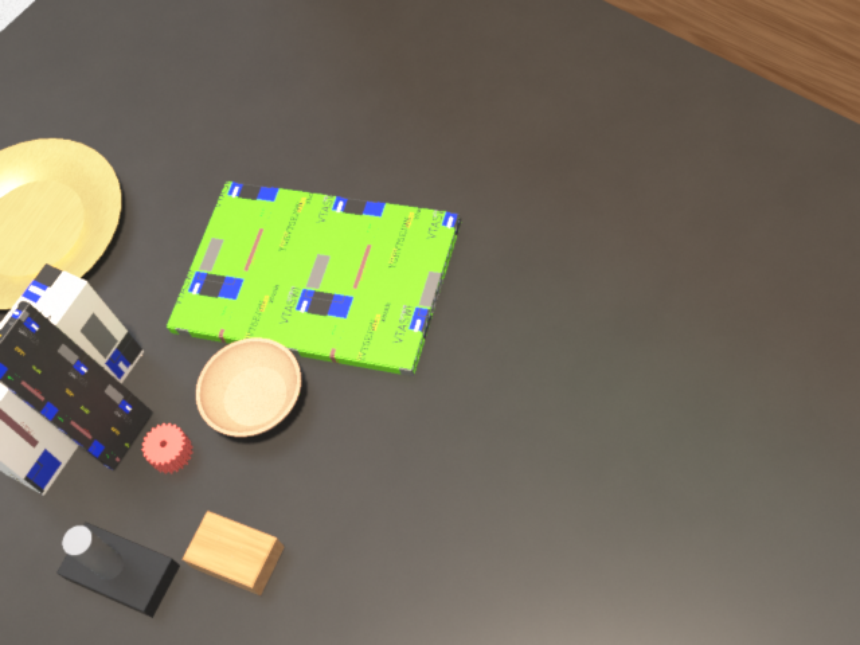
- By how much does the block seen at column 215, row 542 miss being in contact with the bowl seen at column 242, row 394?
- 2.4 inches
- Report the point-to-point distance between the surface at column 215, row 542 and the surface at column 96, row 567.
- 3.4 inches
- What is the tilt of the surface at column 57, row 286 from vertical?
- 90°
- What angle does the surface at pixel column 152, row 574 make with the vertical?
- 89°
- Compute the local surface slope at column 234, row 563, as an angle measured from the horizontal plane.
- 0°
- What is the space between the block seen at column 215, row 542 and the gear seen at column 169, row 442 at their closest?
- 2.1 inches
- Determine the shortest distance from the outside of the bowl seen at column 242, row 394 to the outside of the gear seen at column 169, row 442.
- 0.8 inches
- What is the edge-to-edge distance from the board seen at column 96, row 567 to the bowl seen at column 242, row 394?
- 3.9 inches
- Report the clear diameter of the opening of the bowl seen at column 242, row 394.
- 3.1 inches
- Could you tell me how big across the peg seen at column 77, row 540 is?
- 0.8 inches
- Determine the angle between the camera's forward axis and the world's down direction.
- 30°
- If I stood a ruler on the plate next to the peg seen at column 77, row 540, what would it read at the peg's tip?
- 2.3 inches
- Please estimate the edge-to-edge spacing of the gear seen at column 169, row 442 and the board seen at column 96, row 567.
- 2.3 inches
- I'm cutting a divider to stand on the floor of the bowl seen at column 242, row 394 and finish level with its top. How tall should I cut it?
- 0.7 inches
